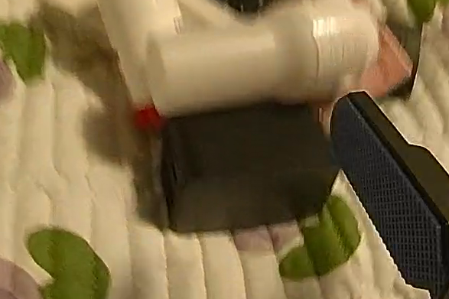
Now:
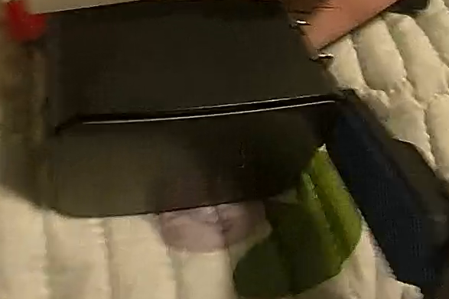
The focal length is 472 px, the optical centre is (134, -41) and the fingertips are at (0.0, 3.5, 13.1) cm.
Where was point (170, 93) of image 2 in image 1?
[241, 161]
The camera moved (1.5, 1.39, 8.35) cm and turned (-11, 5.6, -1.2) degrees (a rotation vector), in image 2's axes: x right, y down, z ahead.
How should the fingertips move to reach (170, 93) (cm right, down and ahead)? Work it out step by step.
In image 1: (241, 161)
Lens distortion: too large to triangulate
Depth ≈ 9.0 cm
Right of the camera = (x - centre x) · depth / focal length = (170 - 134) · 9.0 / 472 = 0.7 cm
Down from the camera = (y - centre y) · depth / focal length = (93 - (-41)) · 9.0 / 472 = 2.6 cm
From the fingertips = (right, down, depth) - fingertips = (0.7, 2.6, 9.0) - (0.0, 3.5, 13.1) = (0.7, -0.9, -4.1) cm
Would the fingertips close on that exact spot? no
